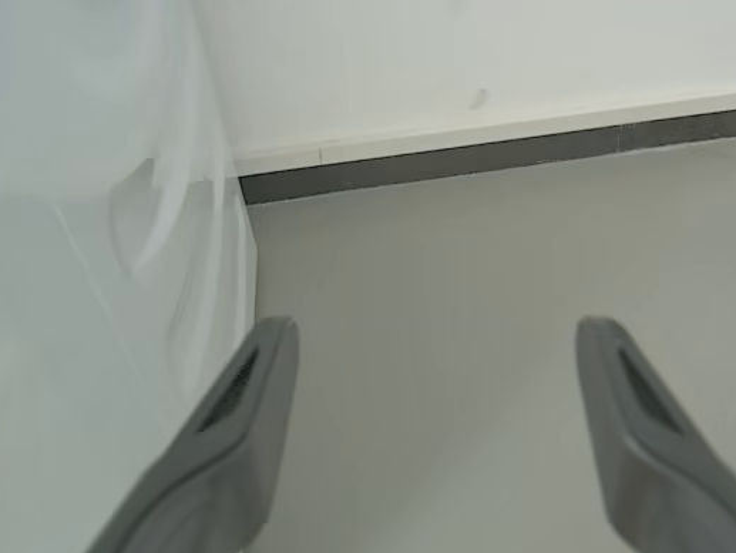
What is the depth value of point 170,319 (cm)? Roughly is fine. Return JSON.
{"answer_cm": 46}

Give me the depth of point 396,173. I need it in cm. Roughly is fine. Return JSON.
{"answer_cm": 97}

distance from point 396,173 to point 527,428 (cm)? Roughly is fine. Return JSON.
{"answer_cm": 45}

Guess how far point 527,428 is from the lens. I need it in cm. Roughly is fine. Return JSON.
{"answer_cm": 63}

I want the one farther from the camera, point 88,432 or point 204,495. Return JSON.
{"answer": "point 88,432"}

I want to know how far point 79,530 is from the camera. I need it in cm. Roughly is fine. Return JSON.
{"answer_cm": 37}

